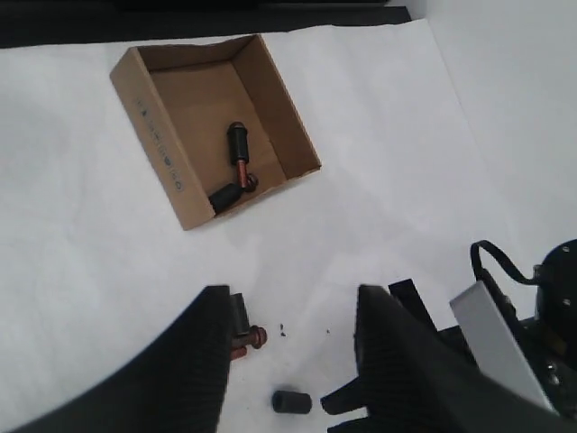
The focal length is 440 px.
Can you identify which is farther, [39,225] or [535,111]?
[535,111]

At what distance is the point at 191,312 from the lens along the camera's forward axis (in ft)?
0.322

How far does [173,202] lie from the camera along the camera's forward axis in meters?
0.379

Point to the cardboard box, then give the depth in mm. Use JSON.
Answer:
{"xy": [181, 181], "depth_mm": 361}

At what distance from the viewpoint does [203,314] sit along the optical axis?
9.7cm

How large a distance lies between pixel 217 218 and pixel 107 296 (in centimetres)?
11.7

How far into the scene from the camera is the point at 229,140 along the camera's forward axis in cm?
43.3

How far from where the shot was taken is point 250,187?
422 millimetres

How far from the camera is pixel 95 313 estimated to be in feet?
1.051

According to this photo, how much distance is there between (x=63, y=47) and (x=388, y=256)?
1.355ft

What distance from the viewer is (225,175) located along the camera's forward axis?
0.423 m

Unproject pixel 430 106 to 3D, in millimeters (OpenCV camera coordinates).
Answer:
(232, -149, 735)

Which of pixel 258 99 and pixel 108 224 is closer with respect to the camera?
pixel 108 224

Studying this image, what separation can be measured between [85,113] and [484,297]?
31.3 centimetres

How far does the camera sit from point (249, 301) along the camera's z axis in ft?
1.337

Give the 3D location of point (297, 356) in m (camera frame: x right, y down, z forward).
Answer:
(0.008, 0.153, 0.428)

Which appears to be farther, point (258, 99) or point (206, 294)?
point (258, 99)

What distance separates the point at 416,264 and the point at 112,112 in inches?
16.49
